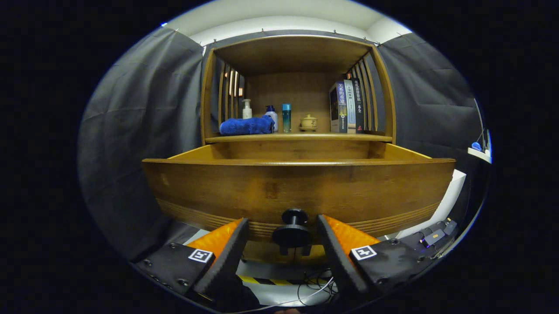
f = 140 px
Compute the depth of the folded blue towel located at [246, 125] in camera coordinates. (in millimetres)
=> 427 mm
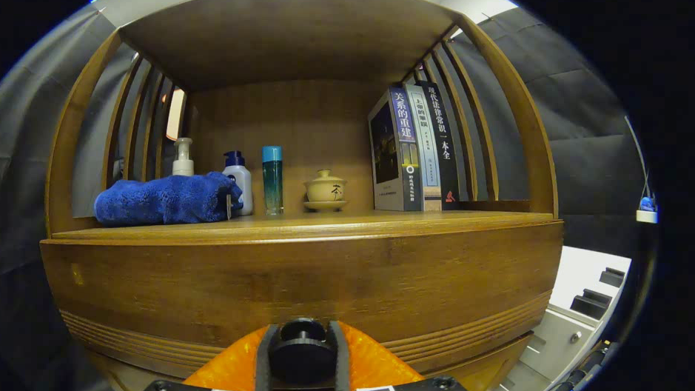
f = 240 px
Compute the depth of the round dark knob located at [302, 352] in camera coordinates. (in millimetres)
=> 92 mm
